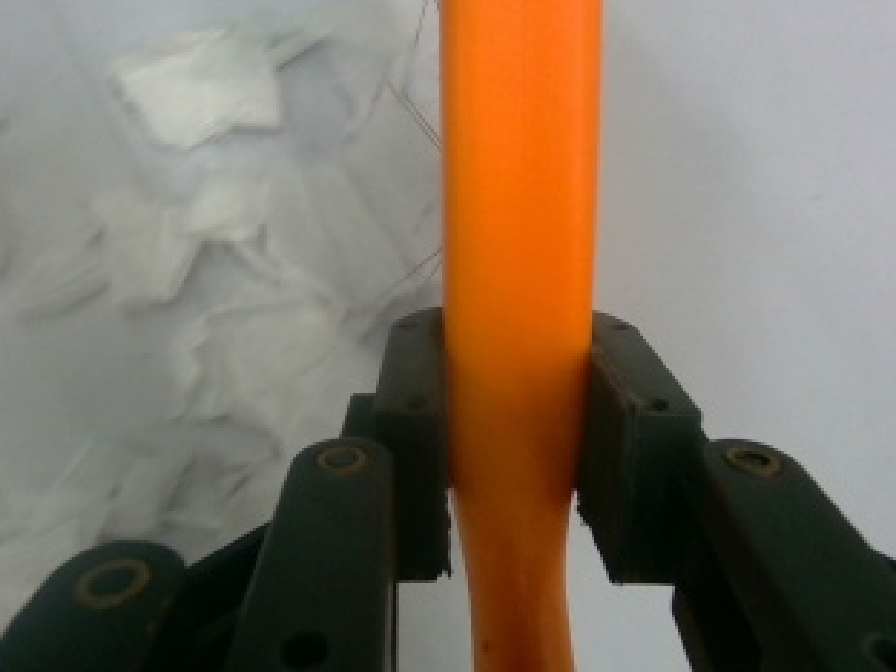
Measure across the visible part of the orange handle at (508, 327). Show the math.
True size ≈ 2.1 cm
Endpoints: (446, 327), (590, 327)
Apparent size = 590 − 446 = 144 px
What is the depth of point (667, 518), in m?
0.077
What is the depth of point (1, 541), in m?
0.170
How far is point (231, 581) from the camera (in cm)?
6.6
